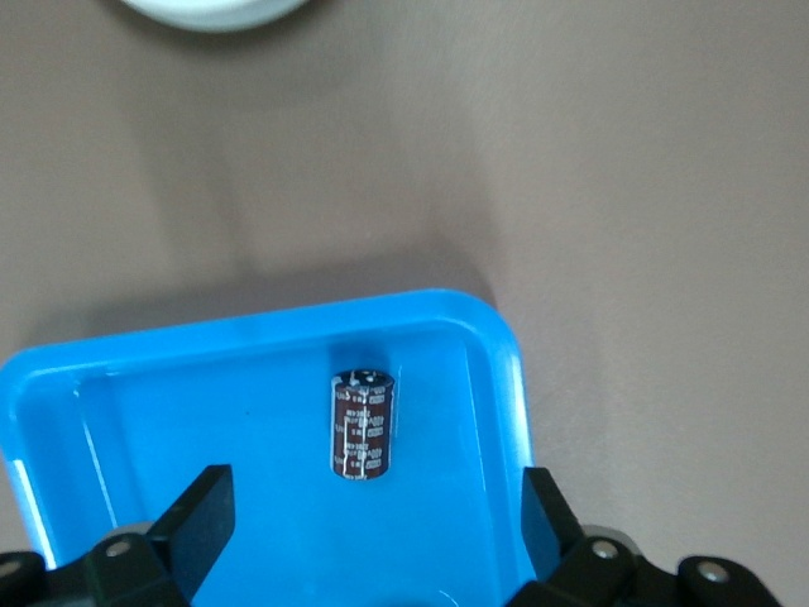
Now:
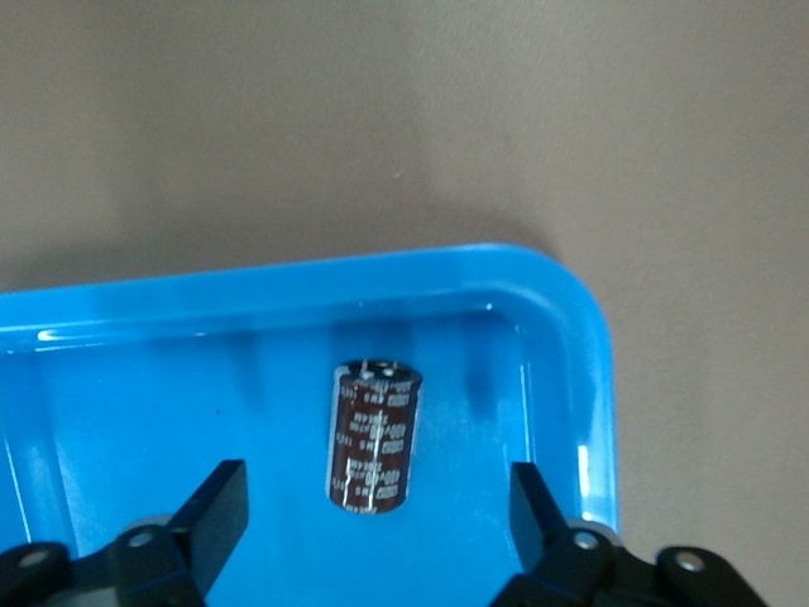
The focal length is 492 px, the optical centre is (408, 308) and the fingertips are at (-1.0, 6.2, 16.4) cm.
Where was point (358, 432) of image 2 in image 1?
[350, 423]
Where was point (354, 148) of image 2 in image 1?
[336, 217]
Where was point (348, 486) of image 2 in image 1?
[346, 461]
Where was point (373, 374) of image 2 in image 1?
[358, 382]
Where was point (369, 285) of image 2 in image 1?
[351, 322]
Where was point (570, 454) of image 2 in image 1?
[500, 433]
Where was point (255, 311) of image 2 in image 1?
[265, 343]
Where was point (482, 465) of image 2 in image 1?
[445, 441]
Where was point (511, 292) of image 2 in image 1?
[451, 323]
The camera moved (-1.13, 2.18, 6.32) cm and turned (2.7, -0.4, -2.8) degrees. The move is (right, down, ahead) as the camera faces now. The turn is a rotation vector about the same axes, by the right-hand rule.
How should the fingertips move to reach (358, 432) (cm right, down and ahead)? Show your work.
In image 1: (350, 423)
Lens distortion: small
Without the rotation = (350, 423) rotated by (-2.7, 0.4, 2.8) degrees = (347, 445)
Disparity in y = 445 - 432 = 13 px
Pixels from centre = 445 - 308 = 137 px
Depth = (focal length * move down - pixels from centre * move ahead) / disparity = (492 * 2.18 - 137 * 6.32) / 13 = (1072.56 - 865.84) / 13 = 206.72 / 13 = 15.9 cm
Right of the camera = (x - centre x) * depth / focal length = (358 - 408) * 15.9 / 492 = -1.6 cm
Down from the camera = (y - centre y) * depth / focal length = (432 - 308) * 15.9 / 492 = 4.0 cm
From the fingertips = (right, down, depth) - fingertips = (-1.6, 4.0, 15.9) - (-1.0, 6.2, 16.4) = (-0.6, -2.2, -0.5) cm
Between the fingers? no
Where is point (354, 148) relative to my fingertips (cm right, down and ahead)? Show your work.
In image 1: (336, 217)
Lens distortion: small
Without the rotation = (336, 217) rotated by (-2.7, 0.4, 2.8) degrees = (344, 238)
Disparity in y = 238 - 148 = 90 px
Pixels from centre = 238 - 308 = -70 px
Depth = (focal length * move down - pixels from centre * move ahead) / disparity = (492 * 2.18 - (-70) * 6.32) / 90 = (1072.56 - (-442.4)) / 90 = 1514.96 / 90 = 16.8 cm
Right of the camera = (x - centre x) * depth / focal length = (354 - 408) * 16.8 / 492 = -1.8 cm
Down from the camera = (y - centre y) * depth / focal length = (148 - 308) * 16.8 / 492 = -5.5 cm
From the fingertips = (right, down, depth) - fingertips = (-1.8, -5.5, 16.8) - (-1.0, 6.2, 16.4) = (-0.8, -11.7, 0.4) cm
Between the fingers? no
